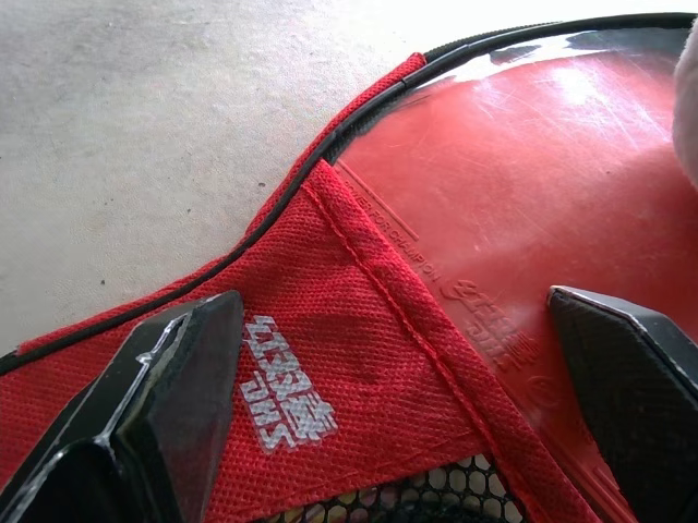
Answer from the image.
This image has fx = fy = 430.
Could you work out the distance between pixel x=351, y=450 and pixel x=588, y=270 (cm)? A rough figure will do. 7
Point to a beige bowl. can't see any beige bowl
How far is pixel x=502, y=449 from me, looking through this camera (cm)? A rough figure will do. 8
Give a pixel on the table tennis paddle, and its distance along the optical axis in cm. x=546, y=165, 12 cm
